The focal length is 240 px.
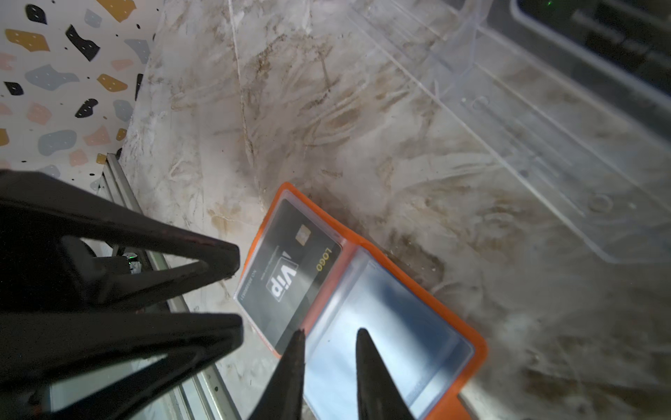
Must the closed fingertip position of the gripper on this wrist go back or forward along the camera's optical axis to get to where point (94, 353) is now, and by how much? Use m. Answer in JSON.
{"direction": "back", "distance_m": 0.037}

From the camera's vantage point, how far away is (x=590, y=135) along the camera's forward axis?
3.76 inches

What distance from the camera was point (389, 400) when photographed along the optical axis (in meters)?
0.06

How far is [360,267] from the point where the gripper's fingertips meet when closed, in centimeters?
4.9

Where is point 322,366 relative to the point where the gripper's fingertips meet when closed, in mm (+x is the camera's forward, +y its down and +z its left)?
(50, 41, 5)

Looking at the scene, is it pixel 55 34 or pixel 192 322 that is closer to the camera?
pixel 192 322

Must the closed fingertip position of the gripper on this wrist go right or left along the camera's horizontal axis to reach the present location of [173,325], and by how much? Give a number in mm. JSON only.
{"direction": "left", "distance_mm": 46}

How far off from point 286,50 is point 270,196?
0.399ft

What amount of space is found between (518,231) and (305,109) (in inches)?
6.15

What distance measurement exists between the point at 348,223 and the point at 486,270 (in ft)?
0.26

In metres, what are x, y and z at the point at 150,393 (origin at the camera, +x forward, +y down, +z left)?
(0.077, 0.057, 0.060)

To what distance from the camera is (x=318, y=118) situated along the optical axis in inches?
7.01

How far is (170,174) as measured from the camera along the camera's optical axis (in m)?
0.31

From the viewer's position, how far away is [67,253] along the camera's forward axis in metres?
0.09

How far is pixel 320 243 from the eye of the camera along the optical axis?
145mm

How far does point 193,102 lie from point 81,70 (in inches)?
12.18

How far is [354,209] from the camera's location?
0.503 ft

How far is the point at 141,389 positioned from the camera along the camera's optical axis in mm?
75

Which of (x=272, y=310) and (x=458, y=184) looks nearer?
(x=458, y=184)

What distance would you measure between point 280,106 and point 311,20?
68mm

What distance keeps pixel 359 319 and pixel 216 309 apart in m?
0.16

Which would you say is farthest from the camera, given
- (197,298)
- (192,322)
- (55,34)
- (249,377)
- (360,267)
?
(55,34)

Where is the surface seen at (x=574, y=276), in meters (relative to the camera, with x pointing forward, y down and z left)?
(0.094, 0.026, -0.098)

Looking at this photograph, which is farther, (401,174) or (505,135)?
(401,174)

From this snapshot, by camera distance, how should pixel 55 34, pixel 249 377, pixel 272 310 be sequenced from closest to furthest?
pixel 272 310
pixel 249 377
pixel 55 34

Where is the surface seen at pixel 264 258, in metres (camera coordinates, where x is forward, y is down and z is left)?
(0.168, 0.033, 0.048)

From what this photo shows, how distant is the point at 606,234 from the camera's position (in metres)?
0.09
